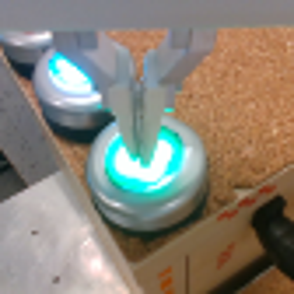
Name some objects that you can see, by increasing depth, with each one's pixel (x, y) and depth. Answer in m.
1. silver round push light: [159, 194], 0.186 m
2. silver round push light: [64, 92], 0.226 m
3. silver round push light: [22, 47], 0.267 m
4. black plastic knob: [271, 225], 0.268 m
5. gray metal plate: [47, 243], 0.667 m
6. gray metal plate: [22, 138], 1.336 m

